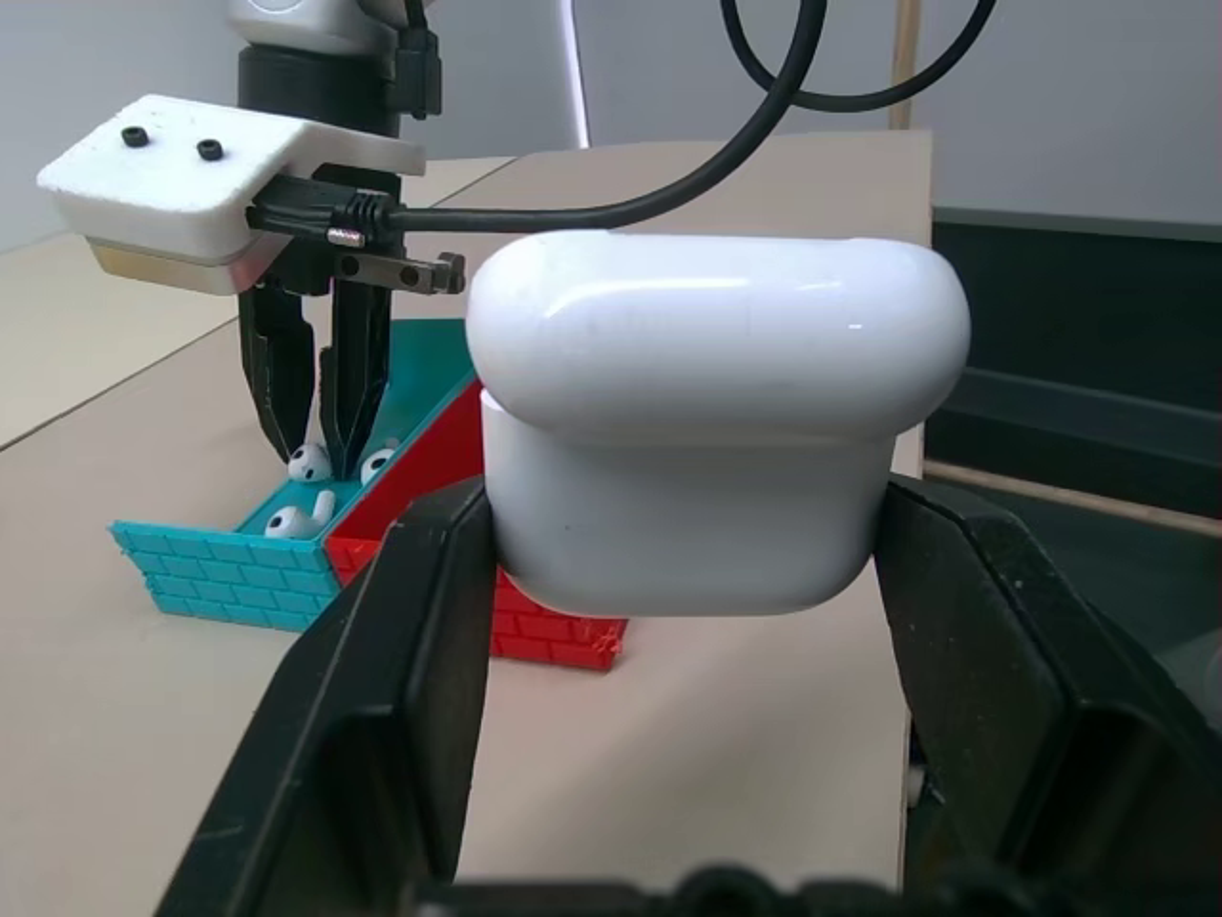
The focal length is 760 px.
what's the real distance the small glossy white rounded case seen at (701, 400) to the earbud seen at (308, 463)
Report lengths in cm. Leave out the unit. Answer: 22
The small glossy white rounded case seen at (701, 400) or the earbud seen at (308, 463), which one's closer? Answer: small glossy white rounded case
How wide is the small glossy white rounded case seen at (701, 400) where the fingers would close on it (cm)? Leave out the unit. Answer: 5
